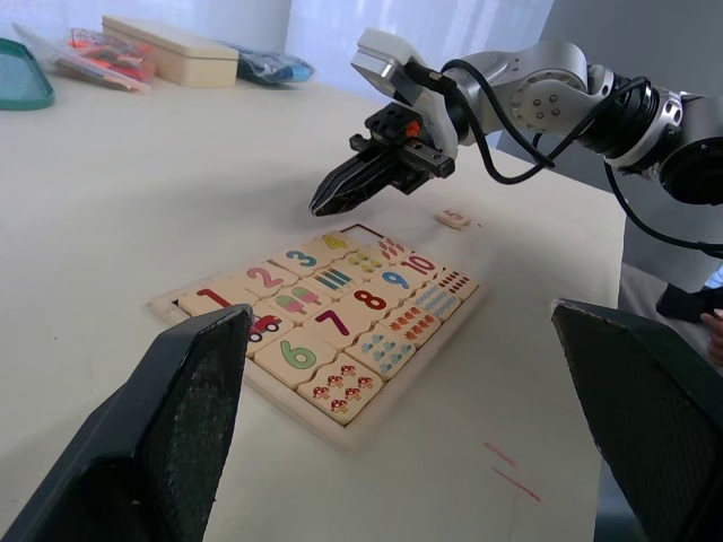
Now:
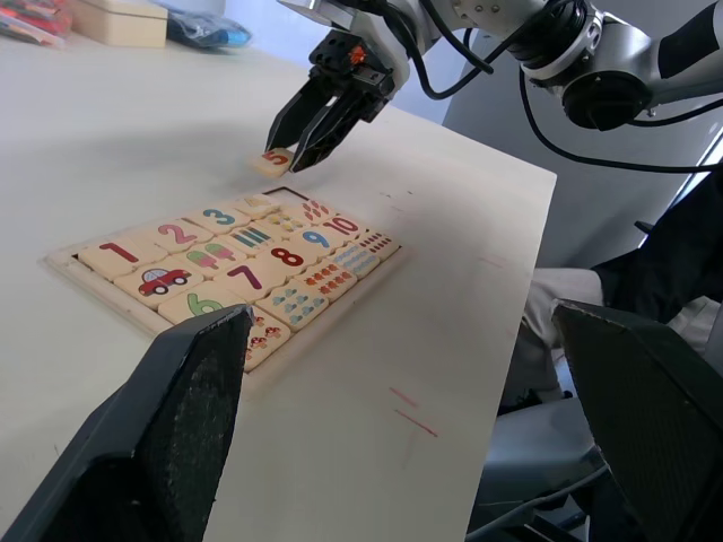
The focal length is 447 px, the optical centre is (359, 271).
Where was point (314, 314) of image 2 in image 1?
[403, 362]
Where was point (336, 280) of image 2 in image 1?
[420, 324]
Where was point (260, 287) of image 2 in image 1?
[348, 333]
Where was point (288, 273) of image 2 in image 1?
[373, 318]
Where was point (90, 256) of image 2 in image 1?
[189, 303]
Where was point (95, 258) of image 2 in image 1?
[193, 304]
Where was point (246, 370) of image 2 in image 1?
[342, 422]
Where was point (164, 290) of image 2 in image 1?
[258, 338]
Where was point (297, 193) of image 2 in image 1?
[372, 230]
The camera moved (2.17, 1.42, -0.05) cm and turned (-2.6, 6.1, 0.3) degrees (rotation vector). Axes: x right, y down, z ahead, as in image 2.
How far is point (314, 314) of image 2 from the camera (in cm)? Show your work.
In image 1: (403, 362)
Lens distortion: small
Corrected for the turn = (403, 362) rotated by (2.6, -6.1, -0.3) degrees = (356, 341)
Disparity in x = 356 − 314 = 42 px
Pixels from centre = 356 − 359 = -3 px
Depth = (focal length × move right − pixels from centre × move ahead) ÷ disparity = (447 × 2.17 − (-3) × (-0.05)) ÷ 42 = (969.99 − 0.15) ÷ 42 = 969.84 ÷ 42 = 23.1 cm
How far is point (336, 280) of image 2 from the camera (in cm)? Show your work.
In image 1: (420, 324)
Lens distortion: small
Corrected for the turn = (420, 324) rotated by (2.6, -6.1, -0.3) degrees = (372, 303)
Disparity in x = 372 − 336 = 36 px
Pixels from centre = 372 − 359 = 13 px
Depth = (focal length × move right − pixels from centre × move ahead) ÷ disparity = (447 × 2.17 − 13 × (-0.05)) ÷ 36 = (969.99 − (-0.65)) ÷ 36 = 970.64 ÷ 36 = 27.0 cm
